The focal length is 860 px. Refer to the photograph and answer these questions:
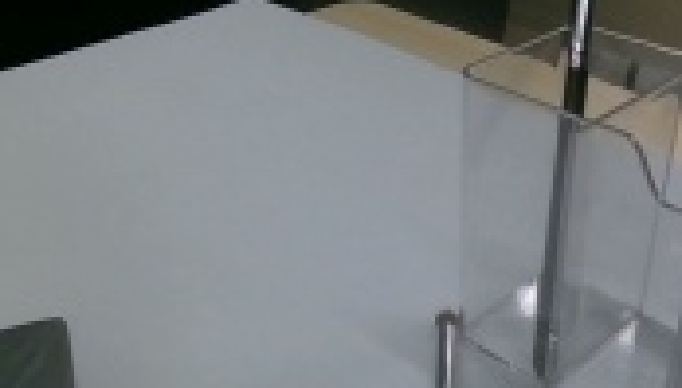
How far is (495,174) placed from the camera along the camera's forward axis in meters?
0.256

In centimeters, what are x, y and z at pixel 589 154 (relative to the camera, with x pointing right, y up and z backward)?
(6.6, 1.0, -22.5)

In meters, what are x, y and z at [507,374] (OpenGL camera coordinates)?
(0.057, -0.062, -0.284)

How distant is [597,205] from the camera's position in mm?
229

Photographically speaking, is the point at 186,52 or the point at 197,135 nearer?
the point at 197,135

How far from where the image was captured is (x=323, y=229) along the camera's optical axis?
1.212 ft

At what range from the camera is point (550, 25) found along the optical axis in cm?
172.2

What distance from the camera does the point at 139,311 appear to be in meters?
0.327

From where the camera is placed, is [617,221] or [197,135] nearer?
[617,221]

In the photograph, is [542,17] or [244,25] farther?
[542,17]

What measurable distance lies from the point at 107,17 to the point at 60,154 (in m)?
0.495

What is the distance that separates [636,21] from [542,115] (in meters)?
1.462

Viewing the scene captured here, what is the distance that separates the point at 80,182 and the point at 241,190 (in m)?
0.078

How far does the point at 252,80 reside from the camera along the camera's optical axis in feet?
1.679

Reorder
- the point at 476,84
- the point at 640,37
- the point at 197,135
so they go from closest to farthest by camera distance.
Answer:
1. the point at 476,84
2. the point at 197,135
3. the point at 640,37

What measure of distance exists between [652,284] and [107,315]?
0.200 meters

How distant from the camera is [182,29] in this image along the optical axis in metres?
0.595

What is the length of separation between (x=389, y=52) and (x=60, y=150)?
0.674 feet

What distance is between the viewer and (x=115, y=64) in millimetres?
545

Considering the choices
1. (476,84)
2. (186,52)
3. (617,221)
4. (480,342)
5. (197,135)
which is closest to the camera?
(617,221)

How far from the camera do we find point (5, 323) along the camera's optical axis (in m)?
0.325

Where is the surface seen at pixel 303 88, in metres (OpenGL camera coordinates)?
(-0.020, 0.059, -0.501)

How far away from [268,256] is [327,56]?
0.707 feet
